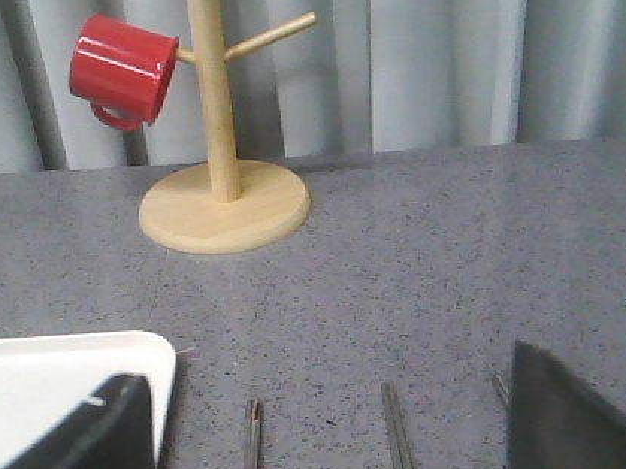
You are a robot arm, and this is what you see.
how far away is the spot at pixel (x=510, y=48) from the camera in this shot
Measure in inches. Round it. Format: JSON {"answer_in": 27}
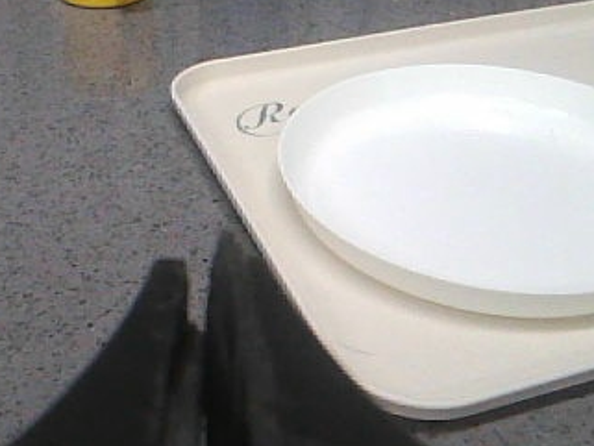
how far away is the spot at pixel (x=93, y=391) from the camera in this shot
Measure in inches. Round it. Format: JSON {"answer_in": 3}
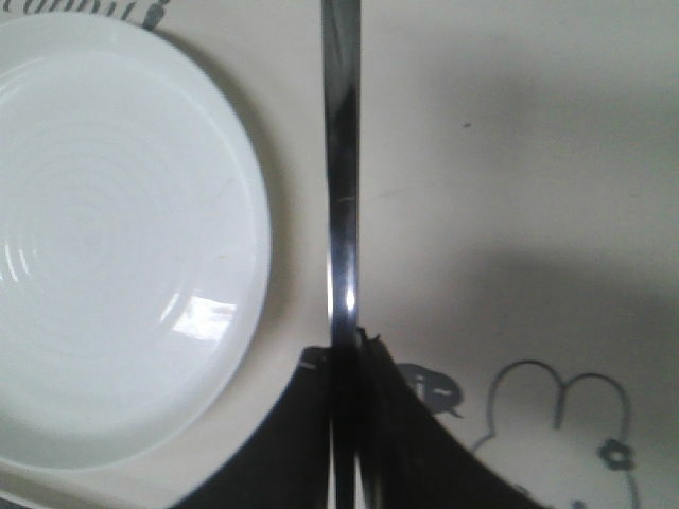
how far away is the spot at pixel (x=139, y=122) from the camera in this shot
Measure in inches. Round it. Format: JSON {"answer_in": 9}
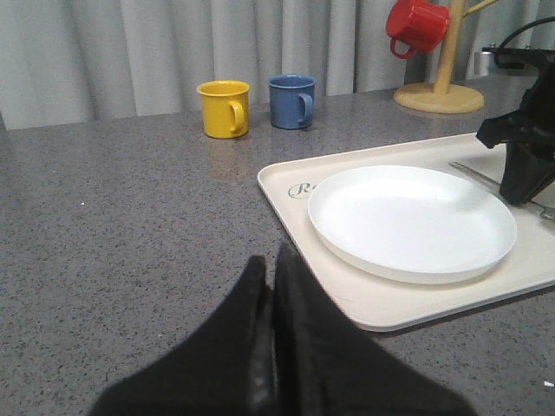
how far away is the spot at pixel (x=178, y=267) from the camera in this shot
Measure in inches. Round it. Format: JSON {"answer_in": 14}
